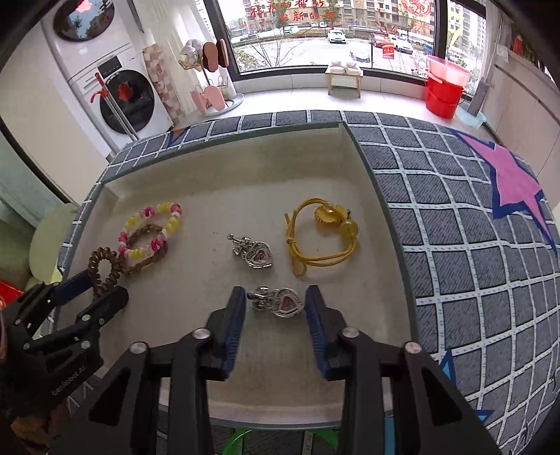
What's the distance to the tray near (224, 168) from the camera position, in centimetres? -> 19.3cm
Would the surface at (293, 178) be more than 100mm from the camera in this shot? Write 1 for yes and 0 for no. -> 1
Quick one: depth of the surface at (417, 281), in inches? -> 4.8in
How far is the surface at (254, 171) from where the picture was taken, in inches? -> 7.5in
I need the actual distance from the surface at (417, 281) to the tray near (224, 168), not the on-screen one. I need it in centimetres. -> 18.8cm
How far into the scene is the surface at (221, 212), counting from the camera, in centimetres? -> 17.6cm
